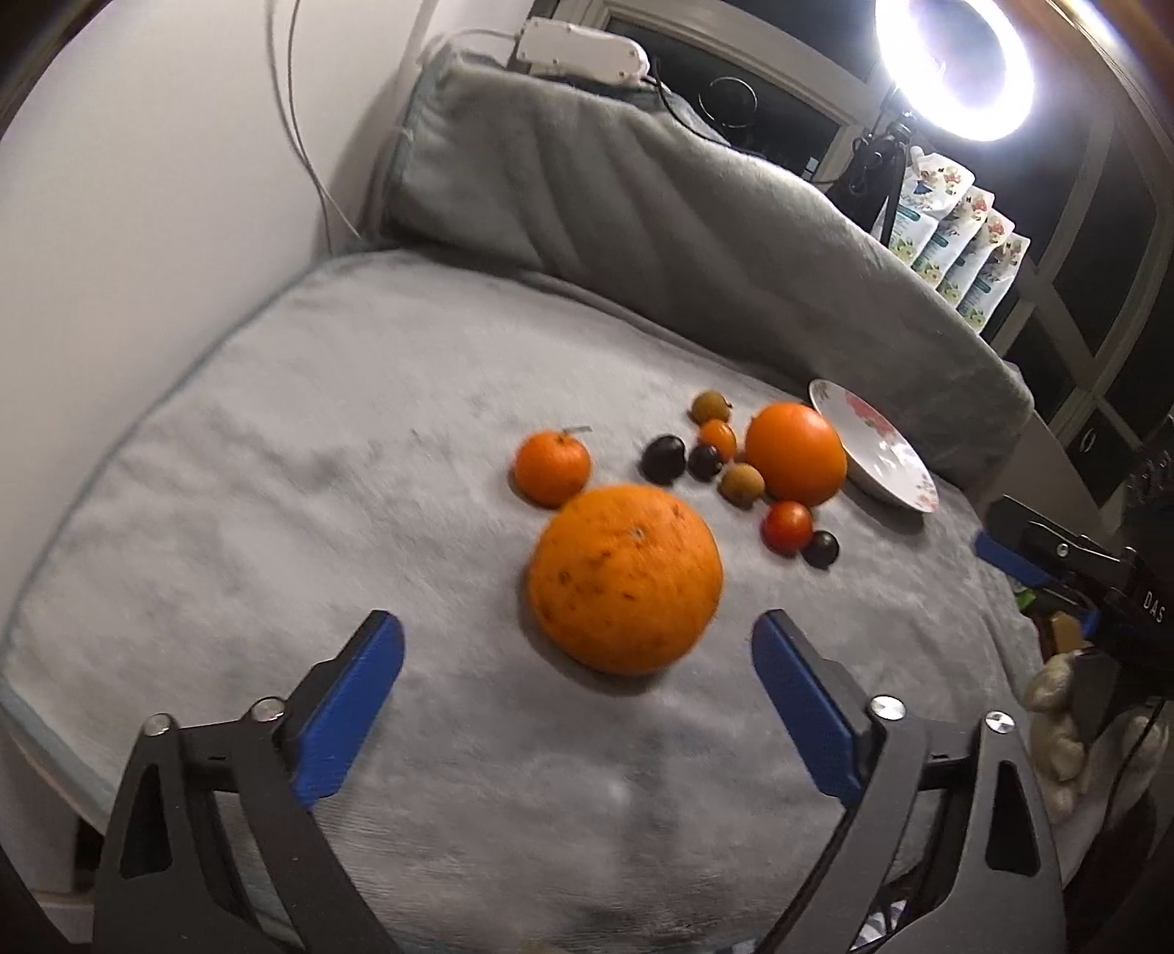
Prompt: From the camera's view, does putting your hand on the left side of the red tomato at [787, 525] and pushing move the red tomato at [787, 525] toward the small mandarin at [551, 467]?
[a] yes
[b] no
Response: [b]

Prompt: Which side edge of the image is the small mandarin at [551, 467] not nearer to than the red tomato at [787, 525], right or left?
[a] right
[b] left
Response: [a]

